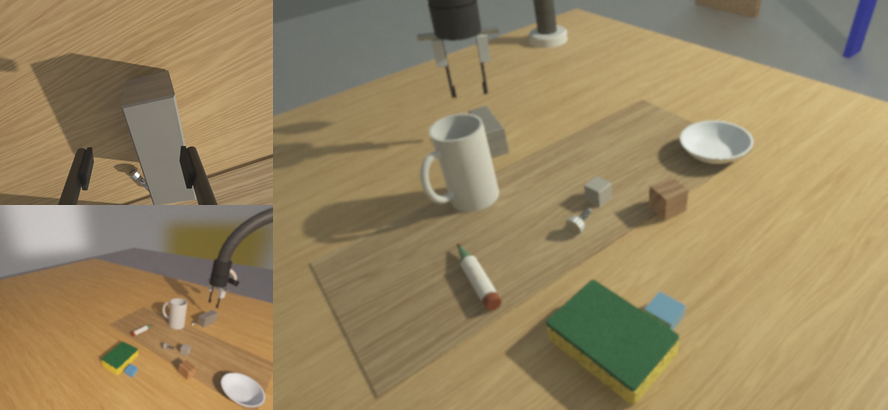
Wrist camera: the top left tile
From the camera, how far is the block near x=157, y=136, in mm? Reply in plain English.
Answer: Somewhere near 141 mm.
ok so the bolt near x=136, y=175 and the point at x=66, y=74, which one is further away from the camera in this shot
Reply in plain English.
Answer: I'd go with the bolt near x=136, y=175.
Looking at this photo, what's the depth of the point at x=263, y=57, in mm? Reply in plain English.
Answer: 164 mm.
